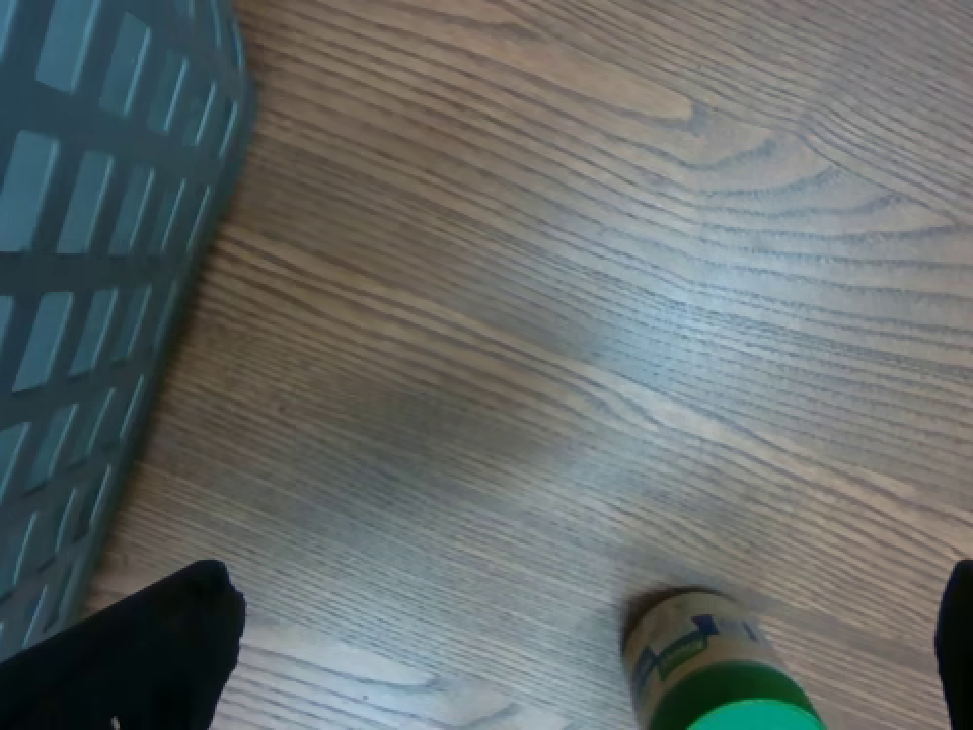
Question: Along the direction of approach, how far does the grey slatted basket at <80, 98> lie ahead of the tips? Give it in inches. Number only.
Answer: 3.4

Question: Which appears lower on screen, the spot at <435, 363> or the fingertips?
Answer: the fingertips

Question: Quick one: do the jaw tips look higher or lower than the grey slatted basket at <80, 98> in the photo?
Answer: lower

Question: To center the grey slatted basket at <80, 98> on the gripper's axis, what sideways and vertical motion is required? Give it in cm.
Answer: left: 10.7, up: 6.2

